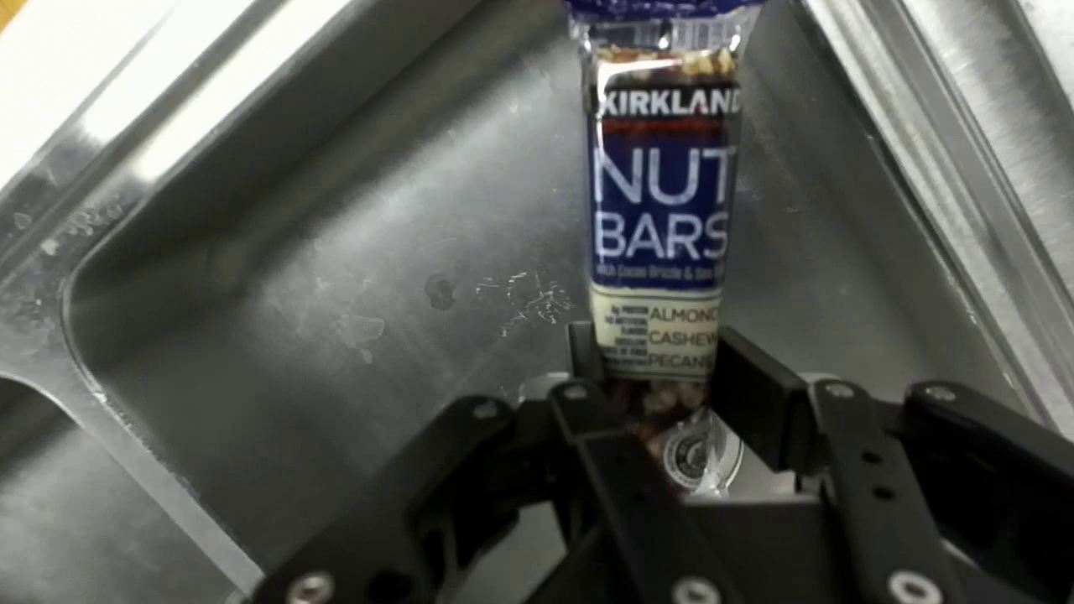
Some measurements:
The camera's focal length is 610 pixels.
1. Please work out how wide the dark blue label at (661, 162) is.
0.029 metres
